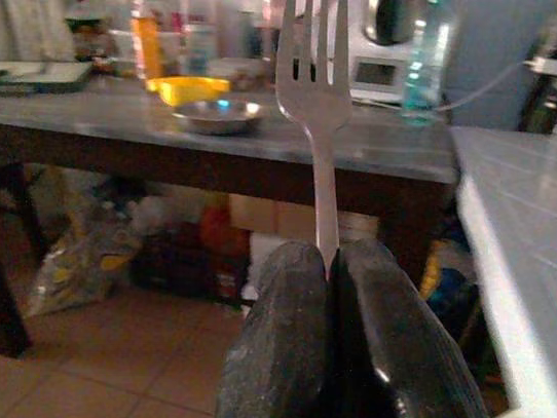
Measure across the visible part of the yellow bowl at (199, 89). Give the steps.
True size ≈ 12.6 cm
Edge pixels: (160, 92), (229, 87)
Apparent size = √((229 − 160)² + (92 − 87)²) = 69 px
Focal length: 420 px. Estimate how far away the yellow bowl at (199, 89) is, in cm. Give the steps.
Distance from the camera = focal length × true size ÷ apparent size = 420 × 12.6 ÷ 69 = 76.7 cm
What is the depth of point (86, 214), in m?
1.284
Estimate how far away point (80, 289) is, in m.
1.332
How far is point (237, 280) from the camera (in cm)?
135.1
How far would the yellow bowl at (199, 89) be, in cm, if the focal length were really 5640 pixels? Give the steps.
Distance from the camera = focal length × true size ÷ apparent size = 5640 × 12.6 ÷ 69 = 1029.9 cm
